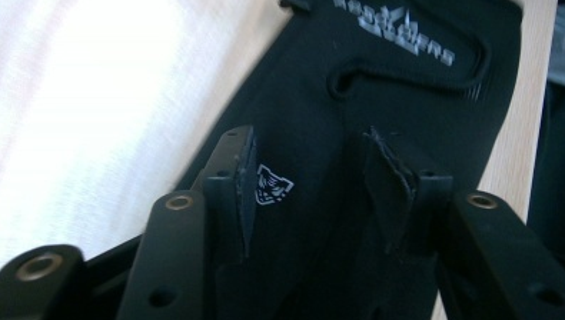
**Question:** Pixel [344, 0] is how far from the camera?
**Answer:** 11.8 cm

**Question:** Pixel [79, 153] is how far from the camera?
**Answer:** 12.3 cm

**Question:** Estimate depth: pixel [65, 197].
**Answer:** 11.9 cm

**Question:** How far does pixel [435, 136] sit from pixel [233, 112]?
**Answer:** 7.7 cm

